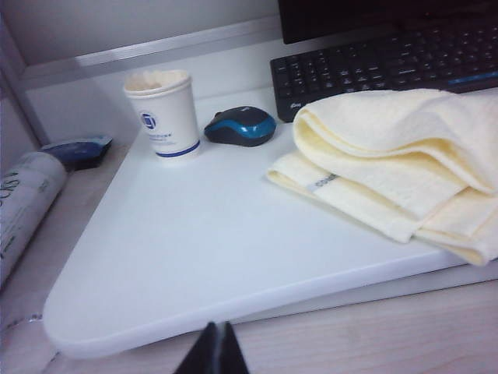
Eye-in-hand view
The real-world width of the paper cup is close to 6 cm.
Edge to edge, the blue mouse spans 5 cm.
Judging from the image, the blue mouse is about 8 cm long.
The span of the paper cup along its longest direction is 11 cm.
